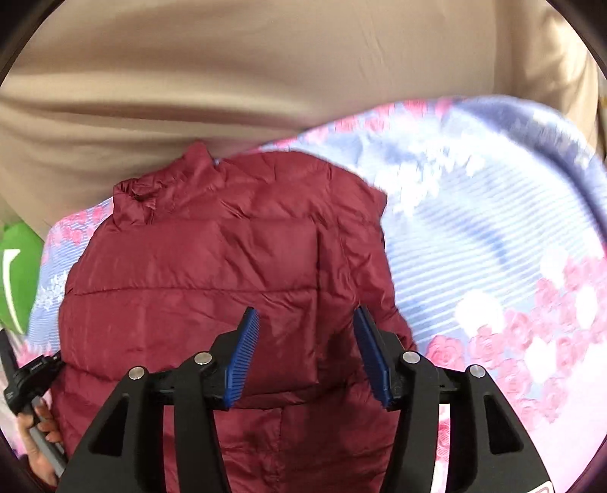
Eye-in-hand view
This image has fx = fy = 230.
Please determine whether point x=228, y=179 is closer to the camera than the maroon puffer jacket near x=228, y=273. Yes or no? No.
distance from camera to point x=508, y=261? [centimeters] Approx. 14.6 centimeters.
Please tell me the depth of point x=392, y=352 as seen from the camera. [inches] Approx. 3.3 inches.
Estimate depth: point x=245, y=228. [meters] Approx. 0.208 meters.
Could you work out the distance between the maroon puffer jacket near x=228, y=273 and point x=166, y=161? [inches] Approx. 9.0 inches.
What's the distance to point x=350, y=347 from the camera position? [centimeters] Approx. 15.1 centimeters.
